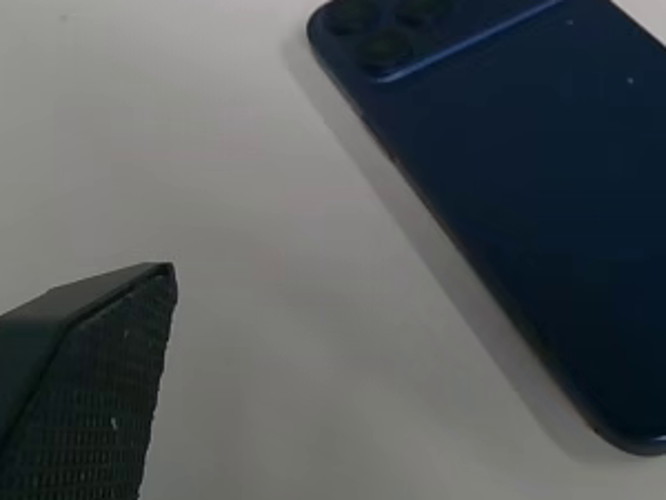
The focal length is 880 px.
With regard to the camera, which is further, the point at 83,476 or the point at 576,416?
the point at 576,416

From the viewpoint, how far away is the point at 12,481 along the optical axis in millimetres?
64

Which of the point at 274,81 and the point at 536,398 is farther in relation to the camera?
the point at 274,81

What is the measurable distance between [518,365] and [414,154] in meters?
0.059

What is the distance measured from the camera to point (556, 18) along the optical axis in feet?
0.732

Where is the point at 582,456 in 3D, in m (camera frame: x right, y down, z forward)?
(0.045, 0.037, 0.157)

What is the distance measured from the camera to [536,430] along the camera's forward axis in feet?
0.534

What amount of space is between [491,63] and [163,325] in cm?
14.2

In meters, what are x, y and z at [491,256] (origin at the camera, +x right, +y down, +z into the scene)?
(0.034, 0.001, 0.185)

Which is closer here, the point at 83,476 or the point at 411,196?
the point at 83,476

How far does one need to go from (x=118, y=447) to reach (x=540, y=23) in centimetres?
17.5

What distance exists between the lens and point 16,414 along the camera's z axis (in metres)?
0.067

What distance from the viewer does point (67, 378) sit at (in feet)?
0.242

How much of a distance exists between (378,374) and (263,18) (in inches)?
4.72

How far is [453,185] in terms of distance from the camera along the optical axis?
0.198 meters

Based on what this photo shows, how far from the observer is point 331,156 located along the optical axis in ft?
0.703

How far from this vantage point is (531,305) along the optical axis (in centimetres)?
17.6

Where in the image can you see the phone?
[593,172]
